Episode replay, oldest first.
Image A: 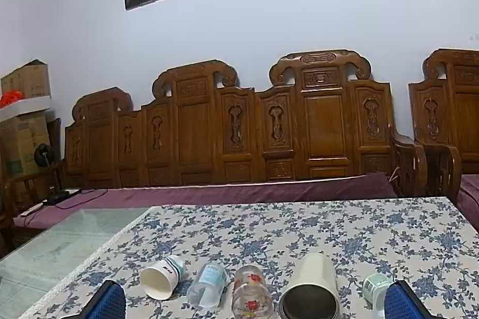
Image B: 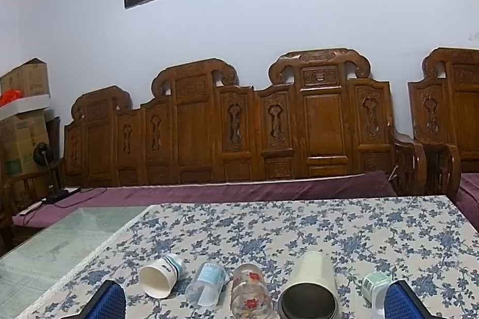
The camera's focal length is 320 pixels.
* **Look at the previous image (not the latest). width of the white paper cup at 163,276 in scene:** 6.5 centimeters.
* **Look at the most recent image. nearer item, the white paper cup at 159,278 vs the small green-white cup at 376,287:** The small green-white cup.
